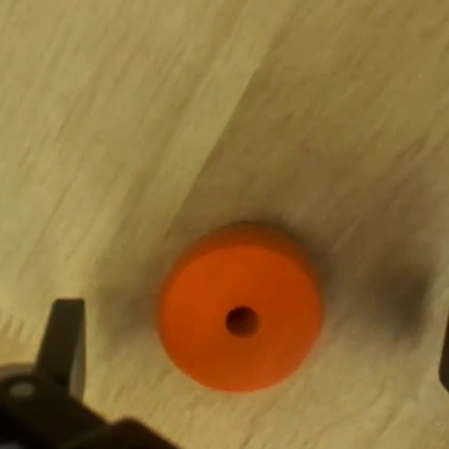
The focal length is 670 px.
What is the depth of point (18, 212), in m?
0.17
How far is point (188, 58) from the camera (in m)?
0.15
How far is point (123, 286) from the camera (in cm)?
16.9
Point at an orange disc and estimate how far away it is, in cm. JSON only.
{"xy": [239, 296], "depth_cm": 14.7}
